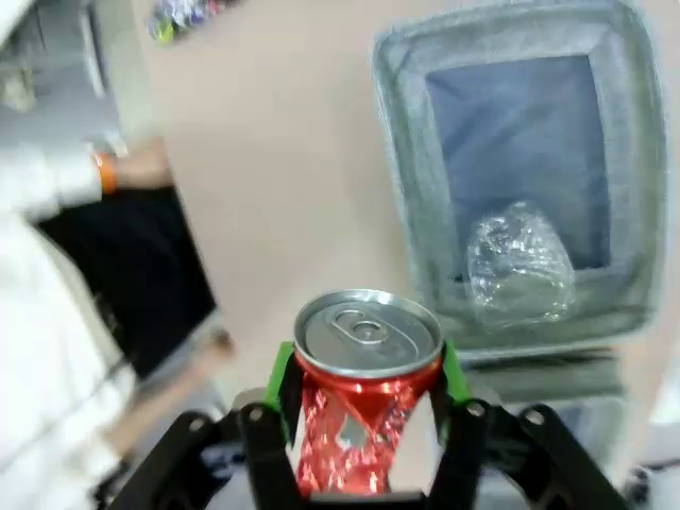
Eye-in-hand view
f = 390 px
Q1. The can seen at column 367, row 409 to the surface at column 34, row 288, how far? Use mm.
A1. About 412 millimeters.

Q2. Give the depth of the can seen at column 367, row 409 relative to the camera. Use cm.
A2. About 12.1 centimeters.

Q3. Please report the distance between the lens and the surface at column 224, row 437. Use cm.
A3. About 9.9 centimeters.

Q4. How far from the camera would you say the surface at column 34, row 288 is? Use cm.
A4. About 33.2 centimeters.

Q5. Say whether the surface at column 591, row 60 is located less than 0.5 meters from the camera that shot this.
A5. Yes.

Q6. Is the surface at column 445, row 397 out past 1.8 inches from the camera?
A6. Yes.

